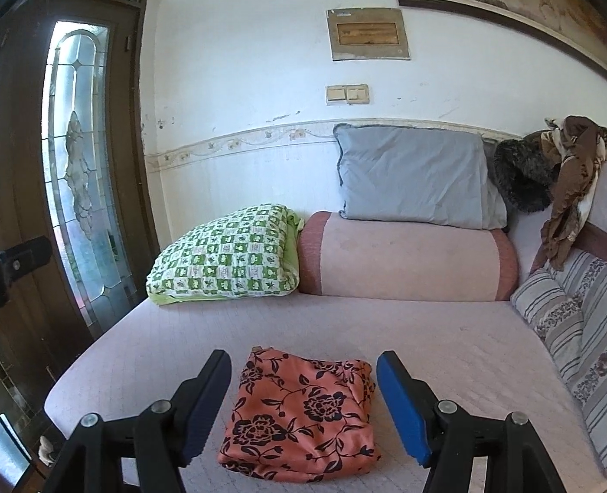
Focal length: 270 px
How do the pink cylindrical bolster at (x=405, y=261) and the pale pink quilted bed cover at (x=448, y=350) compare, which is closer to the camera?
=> It looks like the pale pink quilted bed cover is nearer.
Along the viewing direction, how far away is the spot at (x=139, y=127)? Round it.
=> Roughly 46 inches.
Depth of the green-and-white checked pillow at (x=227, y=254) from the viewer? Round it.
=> Depth: 34 inches.
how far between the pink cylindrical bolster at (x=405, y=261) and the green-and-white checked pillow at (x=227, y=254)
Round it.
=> It's about 23 inches.
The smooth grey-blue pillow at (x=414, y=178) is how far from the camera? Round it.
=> Looks like 36 inches.
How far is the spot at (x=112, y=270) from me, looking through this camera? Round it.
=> It's roughly 42 inches from the lens.
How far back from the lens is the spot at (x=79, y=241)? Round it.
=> Close to 35 inches.
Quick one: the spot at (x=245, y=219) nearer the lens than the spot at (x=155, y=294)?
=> nope
